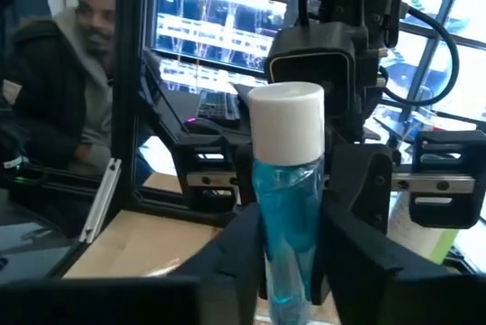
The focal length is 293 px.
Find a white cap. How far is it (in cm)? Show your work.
Pixel: (286, 108)
Endpoints: (250, 125), (322, 122)
Size in pixels = sqrt((322 - 250)^2 + (125 - 122)^2) = 72 px
True size: about 2.1 cm
Distance from the camera = focal length * true size / size in pixels = 293 * 2.1 / 72 = 8.5 cm
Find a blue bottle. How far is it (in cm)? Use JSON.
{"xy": [286, 225], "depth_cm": 9.3}
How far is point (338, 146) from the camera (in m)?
0.160
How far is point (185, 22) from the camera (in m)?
3.237
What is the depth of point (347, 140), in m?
0.186
